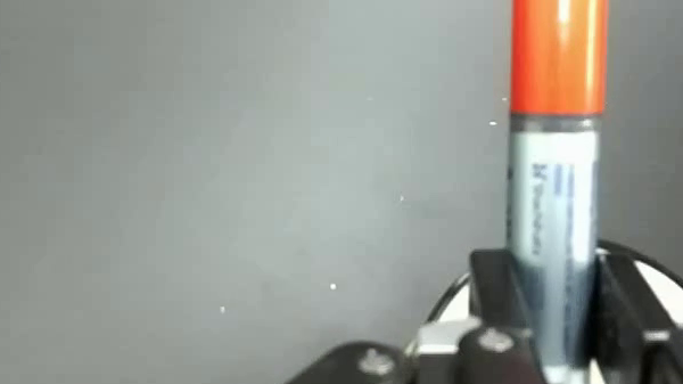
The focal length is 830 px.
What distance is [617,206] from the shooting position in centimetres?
32.3

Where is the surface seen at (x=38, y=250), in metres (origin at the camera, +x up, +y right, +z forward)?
(-0.019, -0.098, 0.279)

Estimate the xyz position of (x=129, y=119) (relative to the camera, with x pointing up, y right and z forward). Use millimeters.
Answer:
(26, -74, 302)

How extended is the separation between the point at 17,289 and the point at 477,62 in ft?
0.62

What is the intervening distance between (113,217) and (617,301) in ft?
0.62

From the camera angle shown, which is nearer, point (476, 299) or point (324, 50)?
point (476, 299)

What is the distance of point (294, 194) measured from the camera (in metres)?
0.30

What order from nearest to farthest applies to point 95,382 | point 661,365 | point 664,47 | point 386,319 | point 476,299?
point 661,365
point 476,299
point 95,382
point 386,319
point 664,47

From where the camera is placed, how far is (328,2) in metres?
0.34

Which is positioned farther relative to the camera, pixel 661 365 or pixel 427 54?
pixel 427 54

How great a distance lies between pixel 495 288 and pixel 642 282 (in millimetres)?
27

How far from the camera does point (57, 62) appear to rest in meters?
0.30

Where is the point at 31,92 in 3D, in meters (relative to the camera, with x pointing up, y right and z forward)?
(0.034, -0.107, 0.299)

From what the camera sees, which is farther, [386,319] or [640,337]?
[386,319]

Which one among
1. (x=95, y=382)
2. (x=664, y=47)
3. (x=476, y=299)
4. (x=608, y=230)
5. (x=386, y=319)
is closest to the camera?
(x=476, y=299)

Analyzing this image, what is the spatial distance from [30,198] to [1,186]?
0.01 meters

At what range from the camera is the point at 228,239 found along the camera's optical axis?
29.0 cm

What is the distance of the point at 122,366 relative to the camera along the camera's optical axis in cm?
26.9

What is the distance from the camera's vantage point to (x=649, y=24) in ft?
1.19

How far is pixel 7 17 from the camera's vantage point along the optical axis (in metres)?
0.31

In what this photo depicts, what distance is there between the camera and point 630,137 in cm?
33.7

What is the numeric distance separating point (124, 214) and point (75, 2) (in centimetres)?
8.5

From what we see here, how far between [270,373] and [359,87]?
115mm
